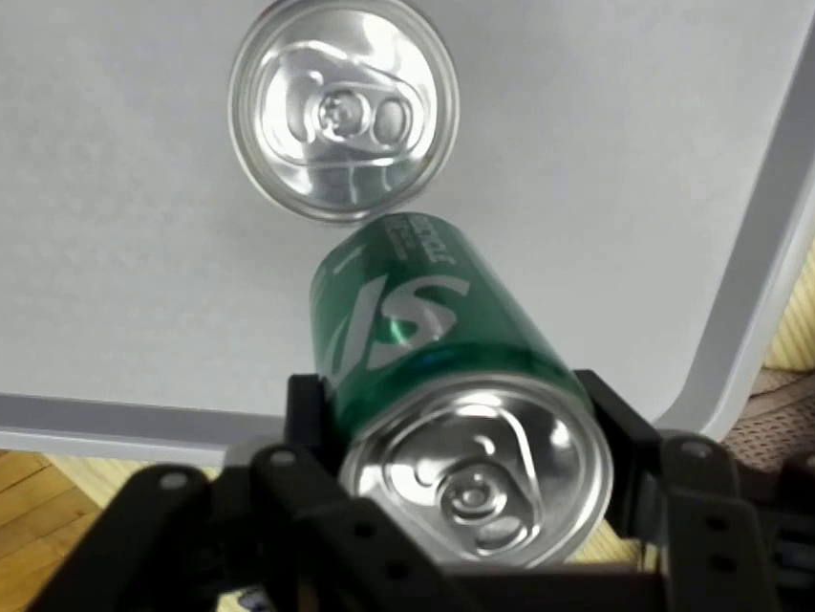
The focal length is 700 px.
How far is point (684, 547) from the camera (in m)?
0.088
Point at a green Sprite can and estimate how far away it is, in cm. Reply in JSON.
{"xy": [467, 426], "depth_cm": 13.4}
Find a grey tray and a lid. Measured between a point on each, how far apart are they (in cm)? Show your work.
Grey tray: pixel (30, 269), depth ≈ 29.2 cm
Lid: pixel (481, 462), depth ≈ 13.6 cm
Difference across the image ≈ 16.1 cm
Depth difference = 29.2 - 13.6 = 15.6 cm
Distance = √(difference across the image² + depth difference²) = √(16.1² + 15.6²) = 22.4 cm
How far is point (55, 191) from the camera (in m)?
0.278
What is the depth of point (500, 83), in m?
0.257
